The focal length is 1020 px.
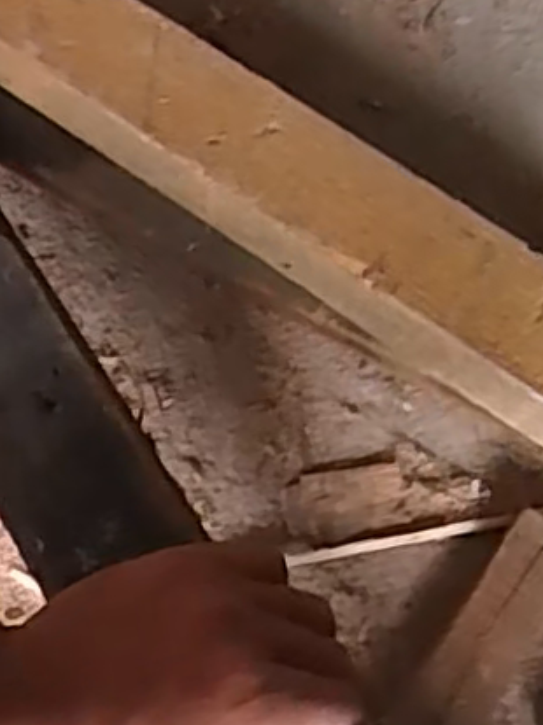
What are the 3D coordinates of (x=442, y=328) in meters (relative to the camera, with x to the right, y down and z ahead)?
(0.064, -0.014, 0.385)

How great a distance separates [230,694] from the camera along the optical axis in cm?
31.2

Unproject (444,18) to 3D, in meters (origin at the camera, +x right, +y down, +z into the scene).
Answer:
(0.090, -0.179, 0.512)

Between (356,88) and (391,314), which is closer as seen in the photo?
(391,314)

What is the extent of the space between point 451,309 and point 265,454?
129mm

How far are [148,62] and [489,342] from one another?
0.567ft

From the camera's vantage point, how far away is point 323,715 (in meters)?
0.328

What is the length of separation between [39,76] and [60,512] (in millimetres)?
171

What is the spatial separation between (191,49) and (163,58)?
1.3 centimetres

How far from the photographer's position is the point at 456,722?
1.444 ft

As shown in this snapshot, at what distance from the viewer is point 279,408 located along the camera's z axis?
0.479 m

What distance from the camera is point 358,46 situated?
0.504 metres

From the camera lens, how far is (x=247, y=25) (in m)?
0.509

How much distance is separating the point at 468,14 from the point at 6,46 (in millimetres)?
249

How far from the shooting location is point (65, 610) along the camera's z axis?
35.8 cm

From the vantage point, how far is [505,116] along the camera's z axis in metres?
0.502

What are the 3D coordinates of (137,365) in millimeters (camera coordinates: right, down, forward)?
(-63, 0, 482)

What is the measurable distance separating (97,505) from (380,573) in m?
0.145

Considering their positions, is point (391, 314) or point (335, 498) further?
point (335, 498)

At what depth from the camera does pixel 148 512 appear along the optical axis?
0.385 m

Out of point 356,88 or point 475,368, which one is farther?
point 356,88
